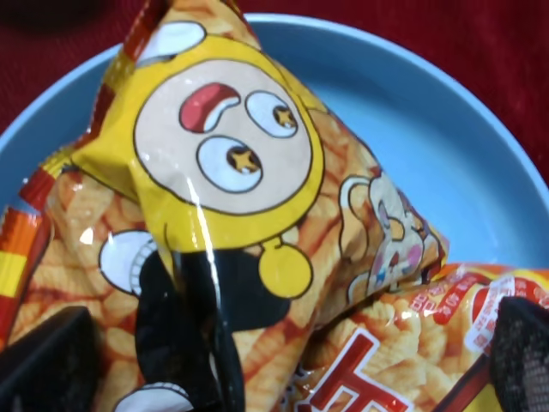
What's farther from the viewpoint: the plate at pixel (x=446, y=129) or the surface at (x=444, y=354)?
The plate at pixel (x=446, y=129) is further away.

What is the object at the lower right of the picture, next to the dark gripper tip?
a snack packet

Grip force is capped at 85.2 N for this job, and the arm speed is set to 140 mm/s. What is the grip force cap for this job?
85.2 N

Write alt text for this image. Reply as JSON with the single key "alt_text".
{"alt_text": "Close-up of shiny snack packets with cartoon characters in a light blue round dish on a dark red surface, with dark gripper tips at the edges."}

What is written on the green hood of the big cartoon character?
The hood is yellow, with no visible writing.

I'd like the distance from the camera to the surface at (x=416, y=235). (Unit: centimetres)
Around 11.7 cm.

